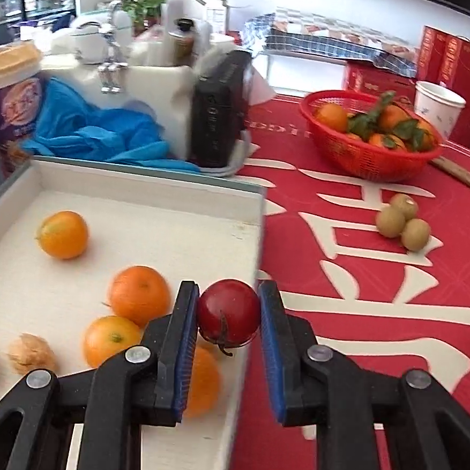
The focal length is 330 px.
### Does the red cherry tomato at (228, 313) fit in 5 centimetres of space side to side?
yes

### how far away is the red cherry tomato at (228, 313) from the grey-walled white tray at (149, 197)
Write numbers in words.
seventeen centimetres

### Which one's further back, the red cherry tomato at (228, 313) or the grey-walled white tray at (149, 197)?
the grey-walled white tray

